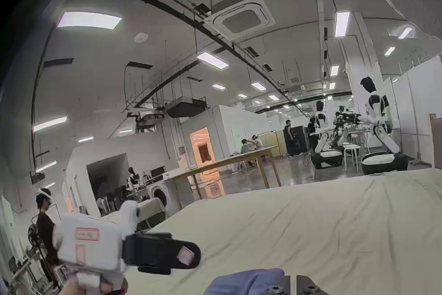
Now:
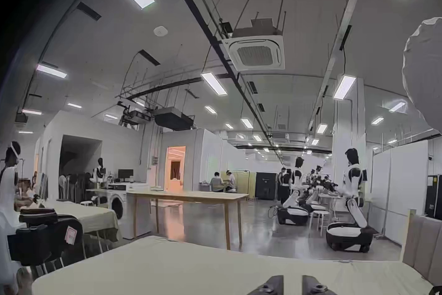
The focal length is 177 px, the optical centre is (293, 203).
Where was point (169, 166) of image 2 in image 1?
[198, 151]
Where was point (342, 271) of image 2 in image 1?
[375, 180]
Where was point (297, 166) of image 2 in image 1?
[319, 110]
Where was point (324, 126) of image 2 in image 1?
[336, 67]
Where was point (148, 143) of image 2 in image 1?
[170, 137]
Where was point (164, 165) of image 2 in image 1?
[192, 151]
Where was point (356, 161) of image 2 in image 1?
[373, 88]
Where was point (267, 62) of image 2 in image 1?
[255, 23]
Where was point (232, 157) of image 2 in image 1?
[255, 123]
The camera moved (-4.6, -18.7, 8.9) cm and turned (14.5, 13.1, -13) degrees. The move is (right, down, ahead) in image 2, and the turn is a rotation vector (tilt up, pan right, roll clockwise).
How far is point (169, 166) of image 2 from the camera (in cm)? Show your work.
Match in image 1: (198, 151)
Lens distortion: too large to triangulate
Depth: about 667.5 cm
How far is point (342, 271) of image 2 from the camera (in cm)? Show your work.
Match in image 1: (375, 180)
Lens distortion: too large to triangulate
Depth: about 95.6 cm
